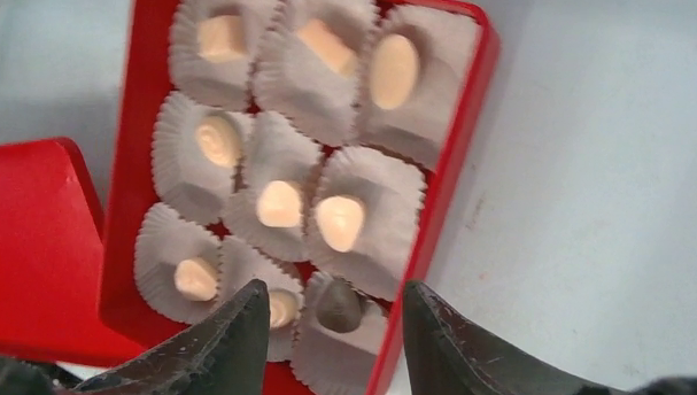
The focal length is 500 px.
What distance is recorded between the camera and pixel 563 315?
284 mm

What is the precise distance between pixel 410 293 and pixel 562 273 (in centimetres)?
18.5

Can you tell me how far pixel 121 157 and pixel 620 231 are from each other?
0.979 ft

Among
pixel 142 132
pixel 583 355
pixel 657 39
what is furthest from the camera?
pixel 142 132

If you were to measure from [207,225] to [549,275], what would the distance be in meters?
0.225

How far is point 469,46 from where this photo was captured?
0.264 meters

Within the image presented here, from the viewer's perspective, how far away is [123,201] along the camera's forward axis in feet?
1.070

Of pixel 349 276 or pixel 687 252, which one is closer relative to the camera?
pixel 687 252

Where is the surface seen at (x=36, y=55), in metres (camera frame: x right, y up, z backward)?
(-0.256, 0.116, -0.402)

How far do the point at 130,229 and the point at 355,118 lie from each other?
0.578 feet

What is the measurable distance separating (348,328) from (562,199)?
0.149m

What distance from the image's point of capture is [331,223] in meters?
0.305

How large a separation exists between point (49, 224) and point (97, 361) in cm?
13.0

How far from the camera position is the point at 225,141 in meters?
0.332

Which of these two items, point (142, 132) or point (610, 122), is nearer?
point (610, 122)

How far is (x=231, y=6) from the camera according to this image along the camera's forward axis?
0.325 metres

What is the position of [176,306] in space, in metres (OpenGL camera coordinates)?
(-0.128, -0.080, -0.358)

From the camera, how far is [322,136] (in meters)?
0.300

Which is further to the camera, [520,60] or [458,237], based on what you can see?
[458,237]

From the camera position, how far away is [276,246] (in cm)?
32.6

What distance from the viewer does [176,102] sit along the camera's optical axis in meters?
0.337

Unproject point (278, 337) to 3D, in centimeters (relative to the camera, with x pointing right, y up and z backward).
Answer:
(-4.9, -9.7, -33.7)

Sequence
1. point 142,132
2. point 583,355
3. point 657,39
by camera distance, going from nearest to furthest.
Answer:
point 657,39, point 583,355, point 142,132
